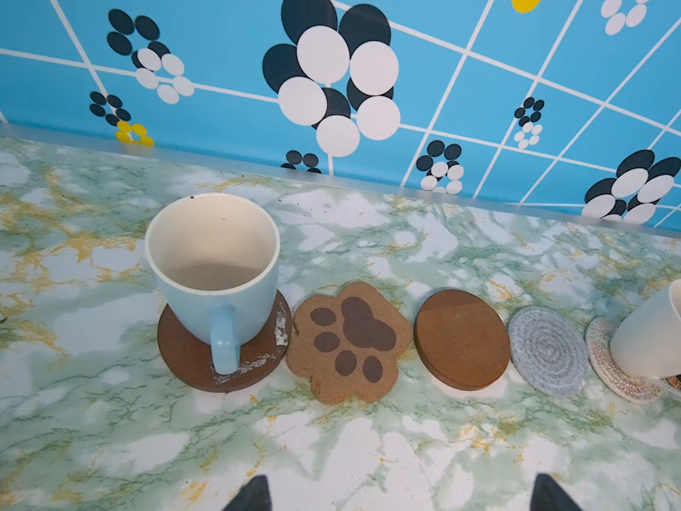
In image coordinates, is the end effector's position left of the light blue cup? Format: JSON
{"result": false}
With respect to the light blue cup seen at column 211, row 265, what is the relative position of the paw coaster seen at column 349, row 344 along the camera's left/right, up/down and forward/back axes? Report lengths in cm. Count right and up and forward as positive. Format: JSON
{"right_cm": 11.0, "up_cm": -7.1, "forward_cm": 5.9}
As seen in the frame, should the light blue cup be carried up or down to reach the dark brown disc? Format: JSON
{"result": "down"}
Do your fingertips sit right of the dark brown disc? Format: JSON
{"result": true}
